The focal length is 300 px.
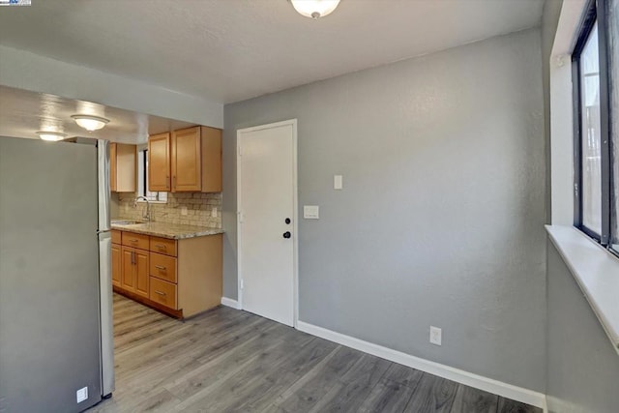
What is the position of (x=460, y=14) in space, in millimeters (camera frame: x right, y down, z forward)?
(881, -1114, 1726)

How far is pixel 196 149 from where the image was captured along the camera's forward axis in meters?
3.38

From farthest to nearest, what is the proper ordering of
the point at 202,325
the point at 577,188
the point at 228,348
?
the point at 202,325, the point at 228,348, the point at 577,188

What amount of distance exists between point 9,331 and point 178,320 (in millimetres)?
1756

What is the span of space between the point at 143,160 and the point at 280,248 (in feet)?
10.3

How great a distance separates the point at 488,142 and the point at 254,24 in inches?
66.3

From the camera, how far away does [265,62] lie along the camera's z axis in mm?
2348

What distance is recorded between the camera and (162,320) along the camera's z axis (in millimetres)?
3168

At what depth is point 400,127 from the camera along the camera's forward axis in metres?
2.29

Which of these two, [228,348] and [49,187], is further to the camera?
[228,348]

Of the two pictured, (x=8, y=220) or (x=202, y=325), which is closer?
(x=8, y=220)

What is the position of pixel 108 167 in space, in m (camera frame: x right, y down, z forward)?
(-1.33, -0.26, 1.96)

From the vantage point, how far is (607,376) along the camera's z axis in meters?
0.70

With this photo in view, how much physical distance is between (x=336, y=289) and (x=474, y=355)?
1132mm

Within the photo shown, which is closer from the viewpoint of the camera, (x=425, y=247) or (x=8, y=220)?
(x=8, y=220)

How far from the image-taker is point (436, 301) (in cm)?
219

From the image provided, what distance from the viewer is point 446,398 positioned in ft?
6.42

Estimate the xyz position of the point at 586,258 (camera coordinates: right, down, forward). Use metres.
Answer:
(0.90, 0.17, 0.96)

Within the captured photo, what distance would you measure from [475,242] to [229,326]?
7.85 ft

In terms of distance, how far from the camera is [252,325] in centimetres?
304

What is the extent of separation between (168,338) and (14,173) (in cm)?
189

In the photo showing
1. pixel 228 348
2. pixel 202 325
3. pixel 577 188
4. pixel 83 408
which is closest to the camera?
pixel 577 188

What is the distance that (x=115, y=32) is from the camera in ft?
6.26
